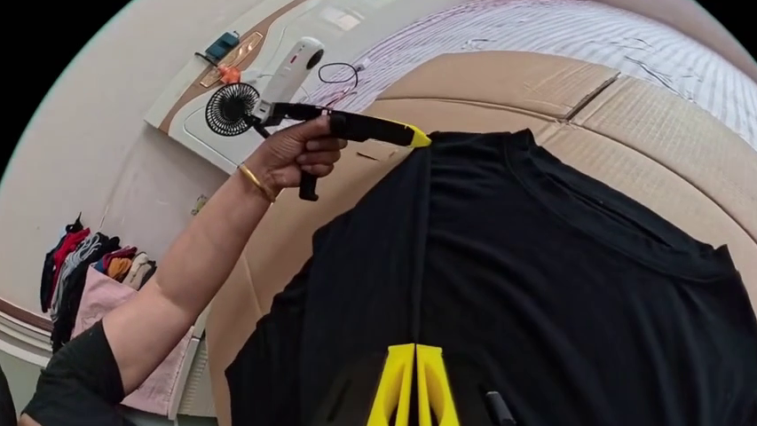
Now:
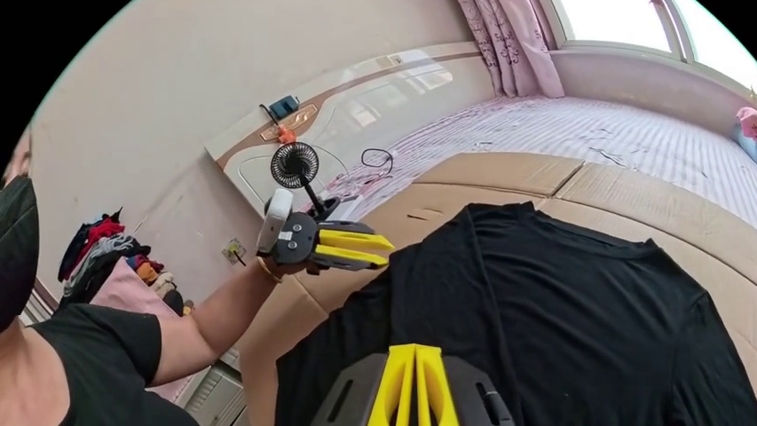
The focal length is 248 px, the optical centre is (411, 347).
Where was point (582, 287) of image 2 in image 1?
[586, 335]
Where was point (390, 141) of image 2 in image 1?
[363, 49]
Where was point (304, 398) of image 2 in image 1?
[248, 424]
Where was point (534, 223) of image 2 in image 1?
[530, 173]
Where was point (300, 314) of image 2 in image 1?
[244, 308]
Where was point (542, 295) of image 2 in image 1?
[511, 342]
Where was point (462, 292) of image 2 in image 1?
[392, 313]
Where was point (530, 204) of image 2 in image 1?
[527, 135]
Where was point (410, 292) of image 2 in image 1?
[333, 301]
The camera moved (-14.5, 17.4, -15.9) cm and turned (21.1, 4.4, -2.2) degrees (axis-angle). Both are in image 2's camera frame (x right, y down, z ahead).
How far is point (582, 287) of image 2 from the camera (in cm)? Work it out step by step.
Same point in image 1: (586, 335)
Lens distortion: too large to triangulate
Depth ≈ 36.2 cm
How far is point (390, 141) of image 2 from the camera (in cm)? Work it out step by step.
Same point in image 1: (363, 49)
Lens distortion: too large to triangulate
Depth ≈ 151.1 cm
